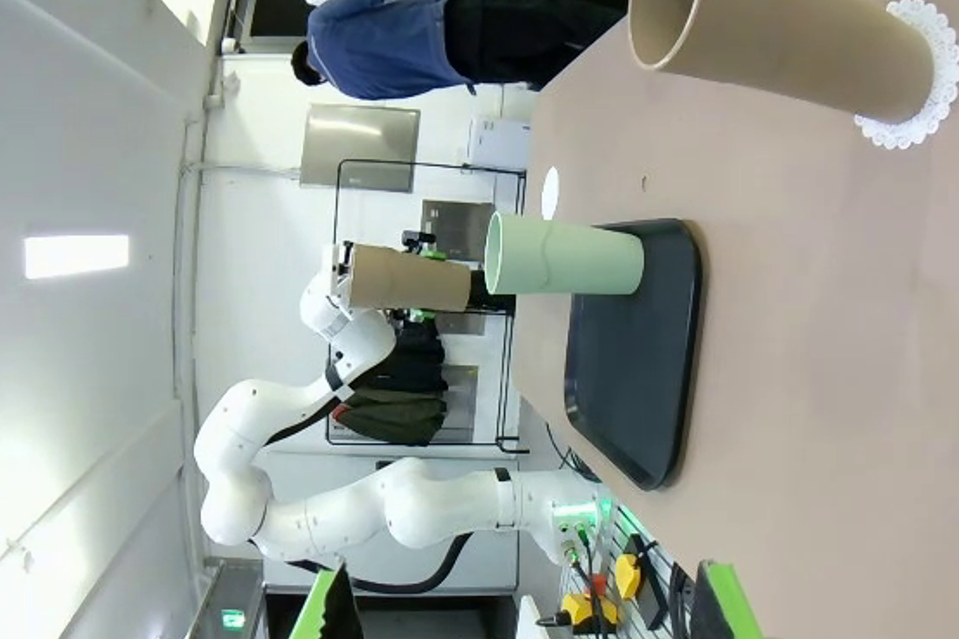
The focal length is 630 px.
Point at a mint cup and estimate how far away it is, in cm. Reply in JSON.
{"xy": [534, 255], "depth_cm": 60.5}
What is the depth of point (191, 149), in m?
3.304
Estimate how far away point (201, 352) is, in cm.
382.8
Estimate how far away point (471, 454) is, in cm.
463.2
